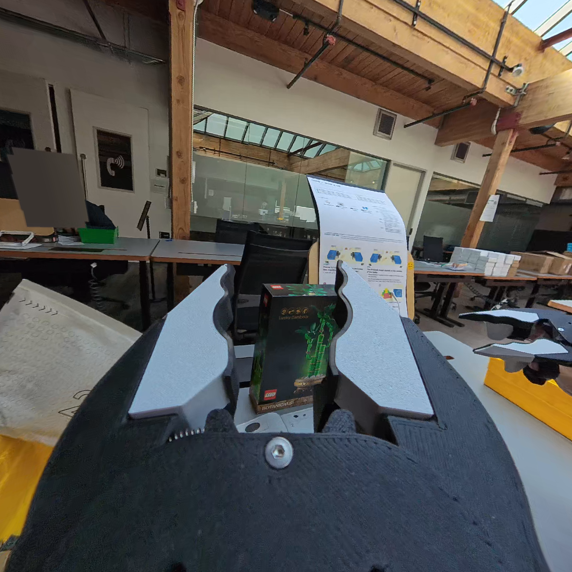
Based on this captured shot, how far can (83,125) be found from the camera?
3.42 m

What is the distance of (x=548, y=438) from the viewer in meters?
0.53

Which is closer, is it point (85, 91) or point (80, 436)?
point (80, 436)

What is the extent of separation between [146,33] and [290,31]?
1957 millimetres

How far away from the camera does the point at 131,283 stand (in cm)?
321.8

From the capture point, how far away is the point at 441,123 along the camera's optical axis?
4.81 meters

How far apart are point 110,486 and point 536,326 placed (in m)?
0.54

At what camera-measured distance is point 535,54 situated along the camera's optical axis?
3519 mm

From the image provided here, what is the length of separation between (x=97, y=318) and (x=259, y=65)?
450.4 cm

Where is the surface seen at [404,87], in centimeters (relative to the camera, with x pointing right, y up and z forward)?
(200.8, 335.8, 405.8)

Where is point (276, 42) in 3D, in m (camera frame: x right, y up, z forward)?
(-0.141, 3.457, 3.402)

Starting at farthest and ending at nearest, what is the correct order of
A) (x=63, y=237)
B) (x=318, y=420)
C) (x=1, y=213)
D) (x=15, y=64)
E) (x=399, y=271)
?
1. (x=15, y=64)
2. (x=63, y=237)
3. (x=1, y=213)
4. (x=399, y=271)
5. (x=318, y=420)

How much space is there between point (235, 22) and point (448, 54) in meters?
2.78

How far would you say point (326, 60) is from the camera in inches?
144.15

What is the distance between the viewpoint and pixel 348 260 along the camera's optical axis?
62.7 centimetres

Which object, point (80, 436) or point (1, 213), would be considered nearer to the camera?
point (80, 436)

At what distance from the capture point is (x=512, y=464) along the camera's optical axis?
0.169 ft
